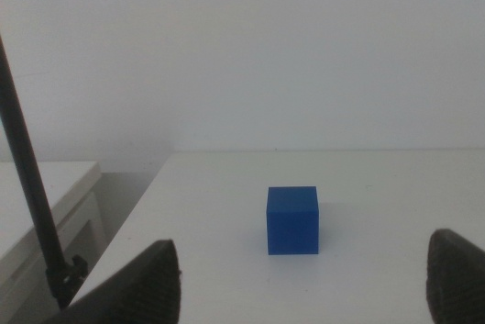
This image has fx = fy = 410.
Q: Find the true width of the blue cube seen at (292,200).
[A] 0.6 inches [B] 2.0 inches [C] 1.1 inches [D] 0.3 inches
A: B
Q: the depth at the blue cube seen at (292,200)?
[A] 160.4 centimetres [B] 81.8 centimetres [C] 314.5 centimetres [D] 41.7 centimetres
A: D
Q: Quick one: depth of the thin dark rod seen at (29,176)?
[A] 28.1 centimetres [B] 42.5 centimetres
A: B
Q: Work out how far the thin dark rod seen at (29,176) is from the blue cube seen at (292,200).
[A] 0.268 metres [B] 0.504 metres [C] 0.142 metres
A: A
